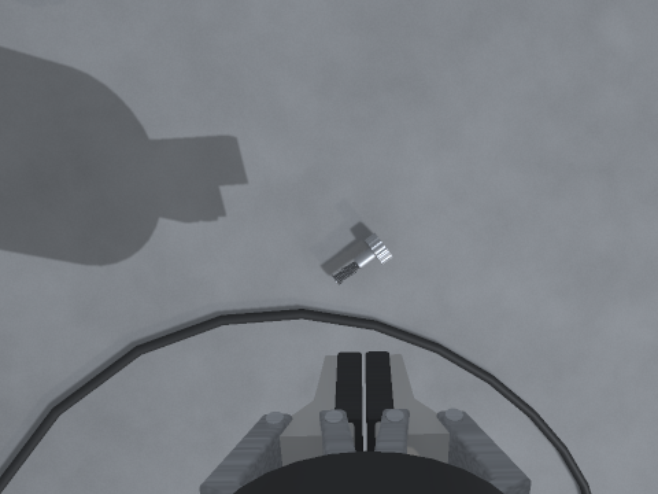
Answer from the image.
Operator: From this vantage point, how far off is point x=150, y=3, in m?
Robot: Looks like 0.262 m.
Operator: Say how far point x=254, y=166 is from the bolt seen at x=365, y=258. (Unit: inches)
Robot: Roughly 2.6 in.
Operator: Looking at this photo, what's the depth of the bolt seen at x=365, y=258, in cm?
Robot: Estimated at 26.8 cm.
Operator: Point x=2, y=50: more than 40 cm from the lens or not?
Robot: No
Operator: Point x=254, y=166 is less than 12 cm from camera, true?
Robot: No
